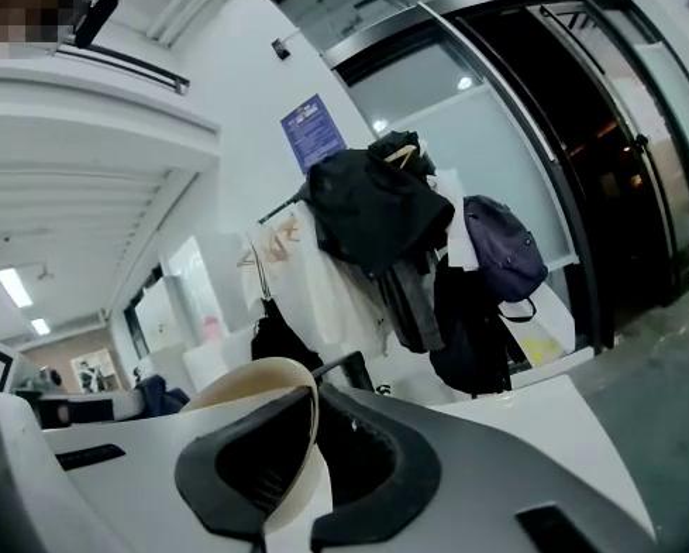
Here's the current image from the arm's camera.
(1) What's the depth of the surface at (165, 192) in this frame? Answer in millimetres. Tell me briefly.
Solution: 1581 mm.
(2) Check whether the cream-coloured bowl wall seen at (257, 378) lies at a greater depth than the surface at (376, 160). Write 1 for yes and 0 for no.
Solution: 0
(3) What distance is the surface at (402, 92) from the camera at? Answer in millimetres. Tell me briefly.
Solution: The surface at (402, 92) sits about 1254 mm away.
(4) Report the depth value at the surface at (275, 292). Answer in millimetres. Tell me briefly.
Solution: Its depth is about 976 mm.
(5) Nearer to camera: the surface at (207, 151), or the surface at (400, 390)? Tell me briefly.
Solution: The surface at (400, 390) is closer.
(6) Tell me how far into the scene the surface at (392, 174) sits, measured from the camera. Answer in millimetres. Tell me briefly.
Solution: Its depth is about 681 mm.
